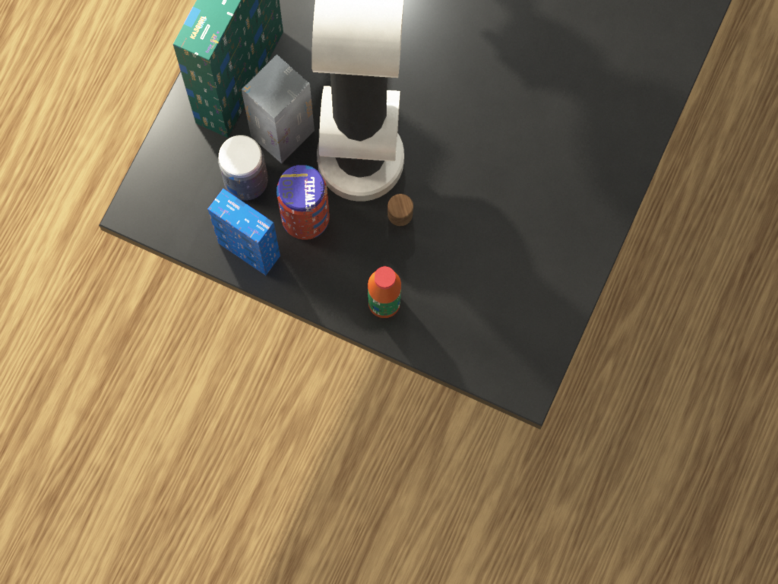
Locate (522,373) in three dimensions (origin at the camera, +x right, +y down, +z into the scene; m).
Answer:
(0.198, 0.122, 2.559)

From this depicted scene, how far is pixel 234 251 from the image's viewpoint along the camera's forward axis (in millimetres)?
2582

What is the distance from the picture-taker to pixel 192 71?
242.6cm

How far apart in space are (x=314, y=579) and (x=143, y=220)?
97.9 cm

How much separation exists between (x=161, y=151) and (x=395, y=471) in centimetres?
97.9

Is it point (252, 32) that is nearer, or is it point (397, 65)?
point (397, 65)

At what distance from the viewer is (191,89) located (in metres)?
2.50

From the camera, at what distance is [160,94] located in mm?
3549

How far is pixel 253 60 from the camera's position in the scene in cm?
258.8

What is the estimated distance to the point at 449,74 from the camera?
2.68 meters

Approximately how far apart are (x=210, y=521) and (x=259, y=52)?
3.587 ft

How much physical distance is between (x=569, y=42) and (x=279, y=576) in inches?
48.06

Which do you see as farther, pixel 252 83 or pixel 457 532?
pixel 457 532

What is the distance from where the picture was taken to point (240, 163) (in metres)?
2.51

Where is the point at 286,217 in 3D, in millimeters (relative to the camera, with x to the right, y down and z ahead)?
(-150, -109, 2524)

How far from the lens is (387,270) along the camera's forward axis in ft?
8.02

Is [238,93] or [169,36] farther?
[169,36]
